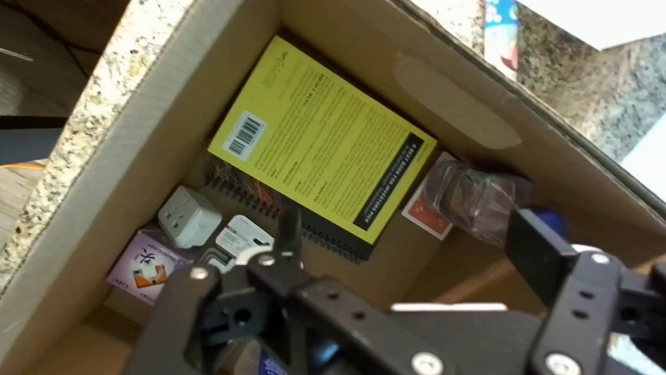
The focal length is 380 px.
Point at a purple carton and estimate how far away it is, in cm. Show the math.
Pixel: (149, 261)
Edge pixels: (124, 290), (169, 241)
Size in the image = √((169 - 124)² + (290 - 241)²) = 67 px
True size ≈ 6.4 cm
Distance from the camera = focal length × true size / size in the image = 380 × 6.4 / 67 = 36.3 cm
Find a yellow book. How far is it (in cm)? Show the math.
Pixel: (308, 134)
Edge pixels: (240, 91), (405, 193)
Size in the image = √((405 - 240)² + (193 - 91)²) = 194 px
True size ≈ 20.8 cm
Distance from the camera = focal length × true size / size in the image = 380 × 20.8 / 194 = 40.7 cm
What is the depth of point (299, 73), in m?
0.393
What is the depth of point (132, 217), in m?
0.336
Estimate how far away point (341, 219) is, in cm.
42.7
